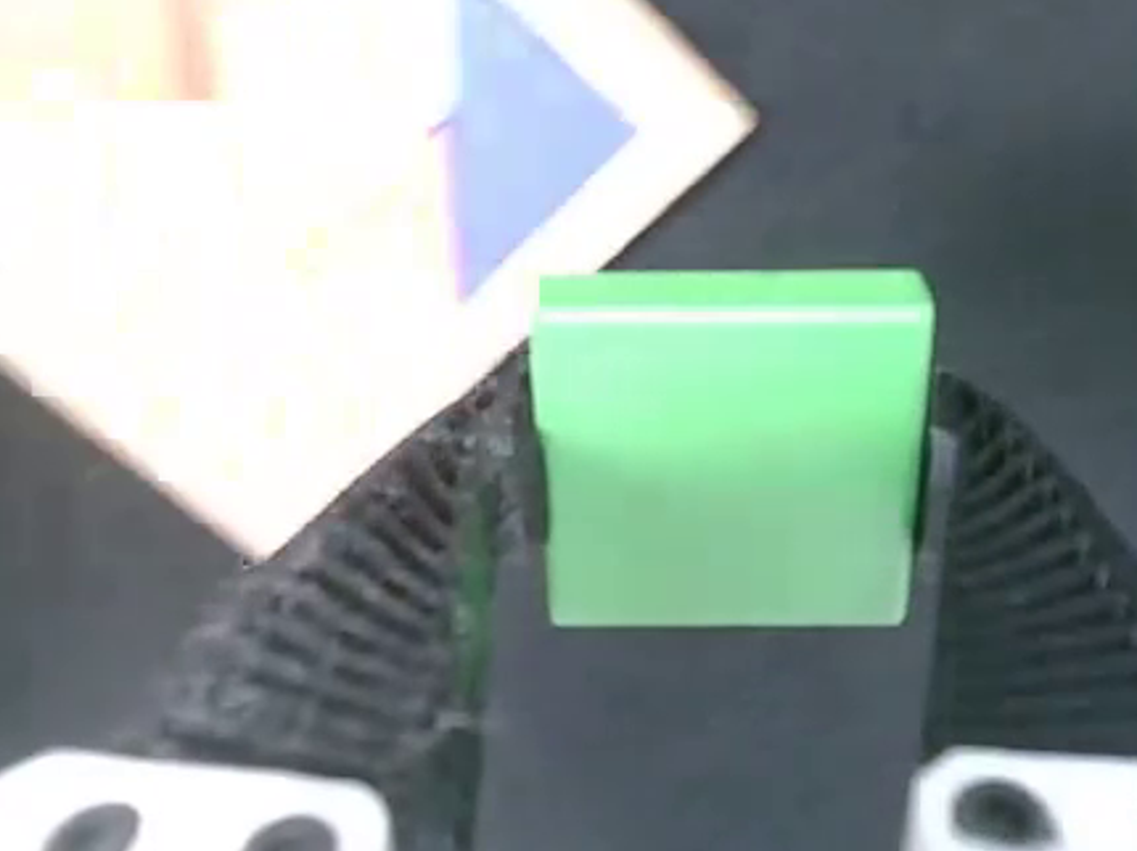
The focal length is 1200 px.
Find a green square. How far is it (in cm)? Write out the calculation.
Location: (731, 442)
Edge pixels: (543, 449), (921, 449)
Apparent size = 921 - 543 = 378 px
Physical size ≈ 3.9 cm
Distance from the camera = focal length · physical size / apparent size = 1200 · 3.9 / 378 = 12.4 cm
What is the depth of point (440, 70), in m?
0.197
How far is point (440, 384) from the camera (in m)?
0.211
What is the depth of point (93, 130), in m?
0.196
